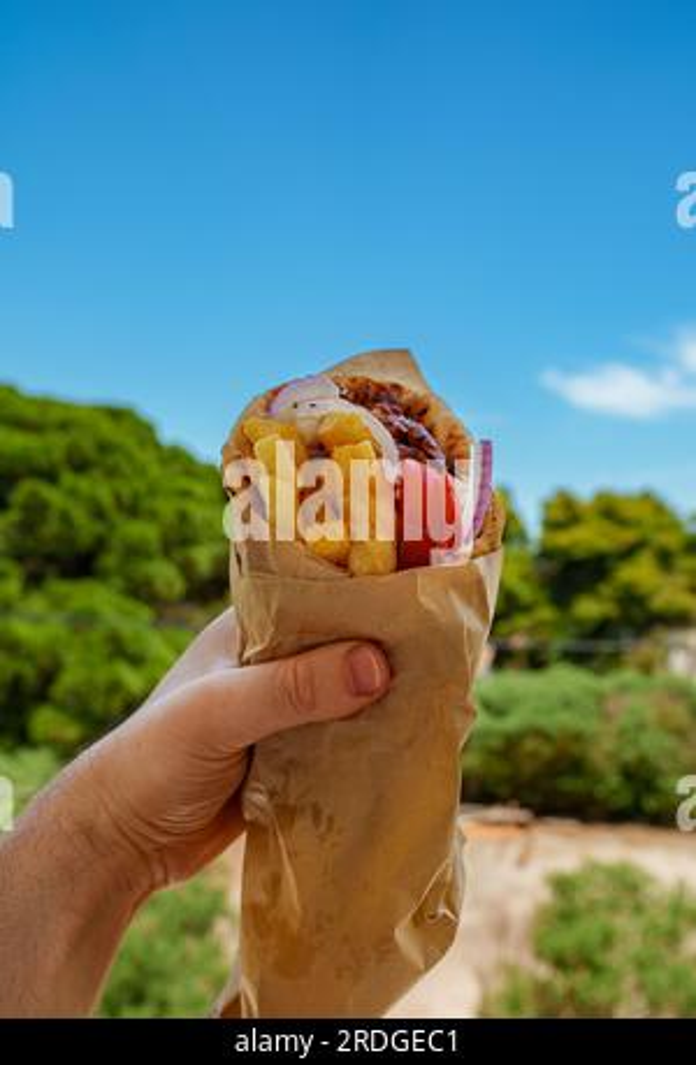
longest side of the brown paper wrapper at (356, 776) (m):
0.216
